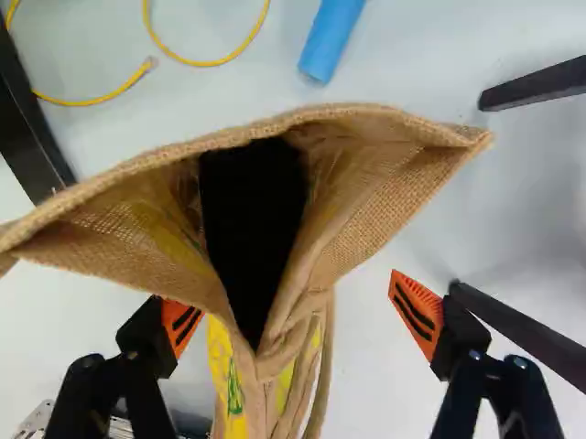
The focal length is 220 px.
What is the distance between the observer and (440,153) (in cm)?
9.2

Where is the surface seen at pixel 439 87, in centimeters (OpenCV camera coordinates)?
(25.4, -25.7, 39.5)

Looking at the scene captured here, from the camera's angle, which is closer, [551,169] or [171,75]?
[171,75]

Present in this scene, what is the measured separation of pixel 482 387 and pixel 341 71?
0.44 metres

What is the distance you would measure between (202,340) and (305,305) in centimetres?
42.2

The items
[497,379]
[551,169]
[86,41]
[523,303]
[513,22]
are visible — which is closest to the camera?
[497,379]

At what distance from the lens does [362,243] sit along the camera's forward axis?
4.47 inches

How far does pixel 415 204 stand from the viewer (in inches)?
3.85

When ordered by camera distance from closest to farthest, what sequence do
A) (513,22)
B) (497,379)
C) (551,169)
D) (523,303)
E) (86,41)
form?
(497,379)
(86,41)
(513,22)
(551,169)
(523,303)

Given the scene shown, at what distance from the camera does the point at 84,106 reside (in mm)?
346

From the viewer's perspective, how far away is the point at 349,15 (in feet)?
0.94

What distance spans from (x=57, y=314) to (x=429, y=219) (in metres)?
0.77

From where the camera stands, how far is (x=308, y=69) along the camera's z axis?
325 millimetres

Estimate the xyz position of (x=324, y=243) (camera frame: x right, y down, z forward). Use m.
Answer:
(0.013, 0.009, 0.120)

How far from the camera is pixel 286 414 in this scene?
0.21m

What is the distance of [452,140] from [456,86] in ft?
1.46

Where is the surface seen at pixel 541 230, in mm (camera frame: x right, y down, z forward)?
(545, 5, 483)

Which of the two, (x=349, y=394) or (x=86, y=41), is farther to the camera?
(x=349, y=394)

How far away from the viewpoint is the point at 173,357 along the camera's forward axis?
12.2cm

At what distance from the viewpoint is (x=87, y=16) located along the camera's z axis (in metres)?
0.32

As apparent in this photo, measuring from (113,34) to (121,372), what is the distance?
48.4cm

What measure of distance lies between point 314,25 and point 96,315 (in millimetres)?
630

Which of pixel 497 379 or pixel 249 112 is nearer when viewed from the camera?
pixel 497 379
